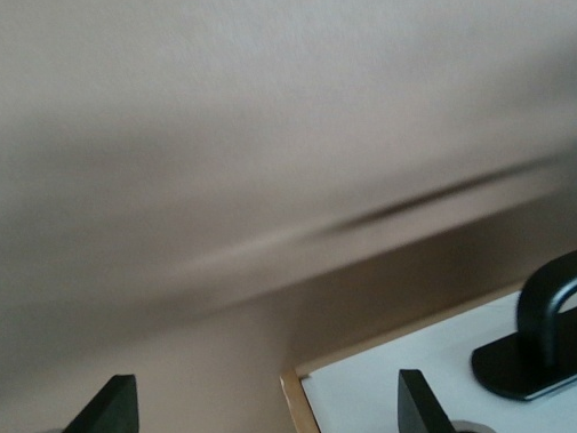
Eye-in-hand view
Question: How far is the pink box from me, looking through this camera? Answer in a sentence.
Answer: This image doesn't seem to have a pink box in it.

Question: Point to a handle, then give the depth in millimetres.
Answer: <543, 306>, 211 millimetres

